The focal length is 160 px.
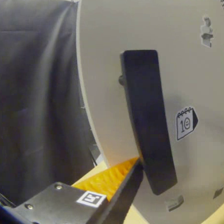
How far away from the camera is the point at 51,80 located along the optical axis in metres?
0.981

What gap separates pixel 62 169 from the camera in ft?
3.623

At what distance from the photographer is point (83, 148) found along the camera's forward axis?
1.131 meters

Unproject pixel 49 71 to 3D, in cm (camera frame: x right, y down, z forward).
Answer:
(-43.4, -26.5, 96.4)

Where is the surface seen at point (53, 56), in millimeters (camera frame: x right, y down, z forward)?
(-417, -371, 947)

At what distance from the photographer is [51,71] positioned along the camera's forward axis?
38.07 inches

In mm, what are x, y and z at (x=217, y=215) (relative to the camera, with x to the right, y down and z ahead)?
(282, 424, 344)

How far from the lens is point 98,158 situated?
1175mm

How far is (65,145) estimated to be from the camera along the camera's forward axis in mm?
1092

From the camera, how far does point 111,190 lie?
0.101 metres

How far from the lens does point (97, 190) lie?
10.1 cm

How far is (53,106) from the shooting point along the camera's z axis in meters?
1.019

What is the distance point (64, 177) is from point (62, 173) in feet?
0.141
